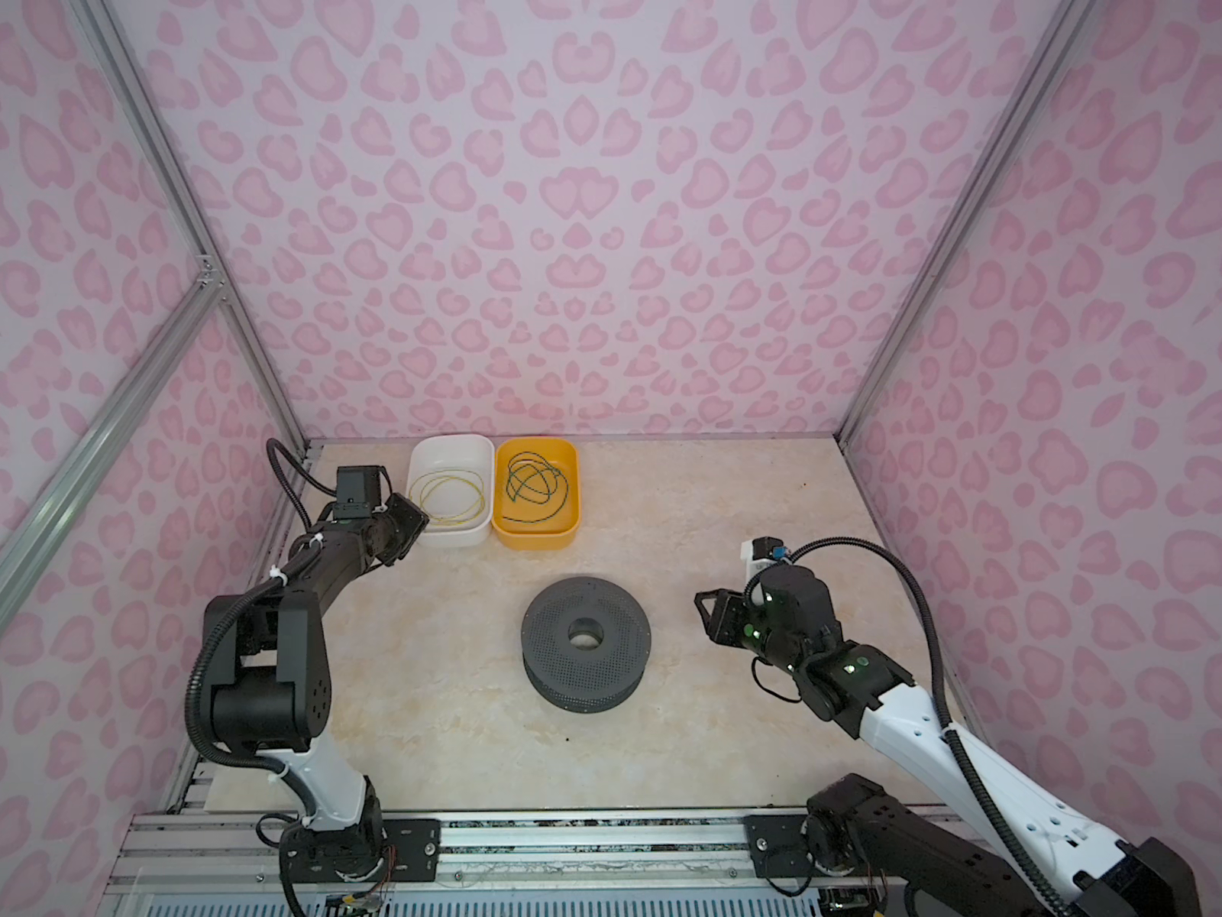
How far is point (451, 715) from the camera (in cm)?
86.8
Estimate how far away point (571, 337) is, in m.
1.078
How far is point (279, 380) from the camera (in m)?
1.140
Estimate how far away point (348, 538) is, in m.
0.667
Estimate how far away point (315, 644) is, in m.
0.505
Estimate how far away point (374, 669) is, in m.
0.922
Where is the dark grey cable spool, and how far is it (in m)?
(568, 678), 0.831 m
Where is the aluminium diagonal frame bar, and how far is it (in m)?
(190, 311), 0.865 m
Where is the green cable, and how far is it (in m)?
(537, 490), 1.090 m
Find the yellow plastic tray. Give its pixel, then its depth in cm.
(538, 481), 115.2 cm
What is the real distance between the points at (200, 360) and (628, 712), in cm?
89.0
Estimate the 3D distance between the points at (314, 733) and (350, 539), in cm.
23.3
